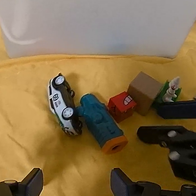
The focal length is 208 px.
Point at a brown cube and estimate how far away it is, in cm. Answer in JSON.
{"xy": [144, 92], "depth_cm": 19.2}
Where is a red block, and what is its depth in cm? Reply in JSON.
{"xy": [122, 106], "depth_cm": 19.3}
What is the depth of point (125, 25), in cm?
20.6
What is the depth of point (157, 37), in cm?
22.3
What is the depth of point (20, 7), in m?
0.174
